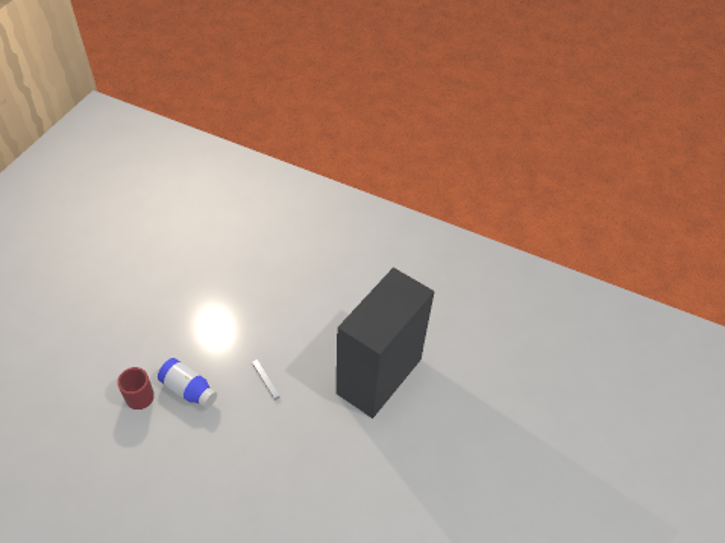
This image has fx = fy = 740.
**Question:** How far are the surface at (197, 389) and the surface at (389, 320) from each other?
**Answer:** 33.8 centimetres

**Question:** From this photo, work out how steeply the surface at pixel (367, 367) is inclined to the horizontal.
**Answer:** 90 degrees

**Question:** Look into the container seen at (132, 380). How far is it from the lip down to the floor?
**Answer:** 5.0 centimetres

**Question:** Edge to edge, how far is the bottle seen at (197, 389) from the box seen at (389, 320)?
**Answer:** 19.4 centimetres

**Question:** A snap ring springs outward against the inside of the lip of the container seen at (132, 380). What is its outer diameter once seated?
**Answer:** 4.2 centimetres

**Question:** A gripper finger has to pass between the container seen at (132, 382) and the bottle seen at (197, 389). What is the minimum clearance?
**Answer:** 1.3 centimetres

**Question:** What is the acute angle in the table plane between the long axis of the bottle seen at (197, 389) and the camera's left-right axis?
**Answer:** 34 degrees

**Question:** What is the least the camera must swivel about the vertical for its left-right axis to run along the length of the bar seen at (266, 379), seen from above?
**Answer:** 58 degrees

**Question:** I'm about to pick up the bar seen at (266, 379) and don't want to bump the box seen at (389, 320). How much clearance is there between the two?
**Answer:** 9.3 centimetres

